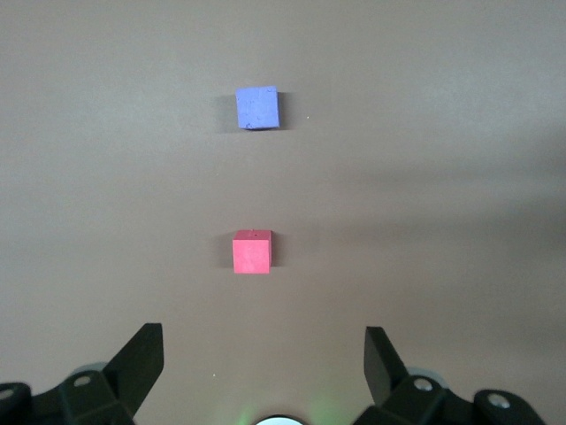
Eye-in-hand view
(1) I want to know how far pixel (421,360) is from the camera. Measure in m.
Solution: approx. 0.676 m
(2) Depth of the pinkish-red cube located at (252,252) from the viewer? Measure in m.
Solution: approx. 0.573 m
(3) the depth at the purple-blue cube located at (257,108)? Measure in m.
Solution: approx. 0.518 m
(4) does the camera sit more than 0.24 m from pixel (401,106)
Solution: yes
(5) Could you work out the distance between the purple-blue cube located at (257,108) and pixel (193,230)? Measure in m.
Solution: approx. 0.251 m
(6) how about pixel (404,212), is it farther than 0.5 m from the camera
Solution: yes
